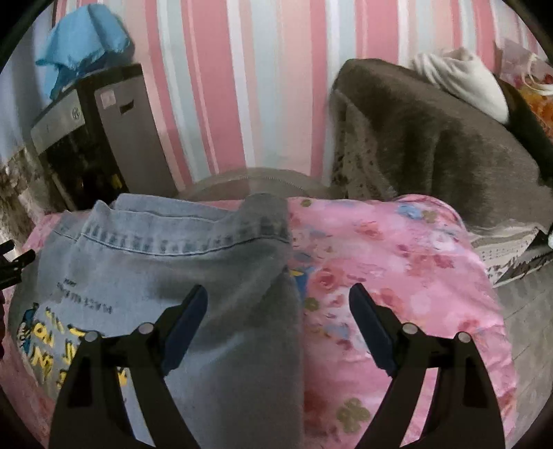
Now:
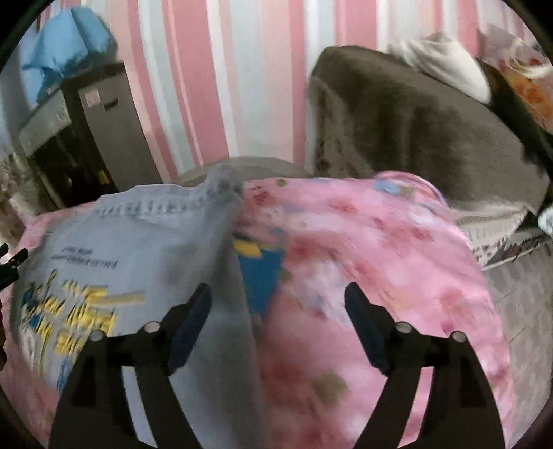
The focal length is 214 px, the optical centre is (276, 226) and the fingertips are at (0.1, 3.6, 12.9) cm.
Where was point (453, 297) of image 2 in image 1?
[471, 325]
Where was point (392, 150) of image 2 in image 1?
[416, 173]
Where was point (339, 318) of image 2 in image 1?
[365, 348]
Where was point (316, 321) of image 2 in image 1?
[341, 350]
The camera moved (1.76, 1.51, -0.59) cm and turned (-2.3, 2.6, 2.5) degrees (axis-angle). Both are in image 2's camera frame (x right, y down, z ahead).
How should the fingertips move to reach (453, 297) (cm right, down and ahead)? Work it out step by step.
Match in image 1: (471, 325)
Lens distortion: too large to triangulate
Estimated depth ≈ 14.7 cm
Right of the camera ≈ 17.5 cm
Down from the camera ≈ 6.9 cm
From the fingertips = (right, down, depth) - fingertips = (17.5, 6.9, 14.7) - (0.1, 3.6, 12.9) = (17.4, 3.3, 1.8) cm
Would the fingertips close on that exact spot? no
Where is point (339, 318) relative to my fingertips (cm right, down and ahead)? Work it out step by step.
Match in image 1: (365, 348)
Lens distortion: too large to triangulate
Estimated depth ≈ 15.2 cm
Right of the camera ≈ 5.0 cm
Down from the camera ≈ 7.2 cm
From the fingertips = (right, down, depth) - fingertips = (5.0, 7.2, 15.2) - (0.1, 3.6, 12.9) = (4.9, 3.6, 2.3) cm
Would the fingertips close on that exact spot? no
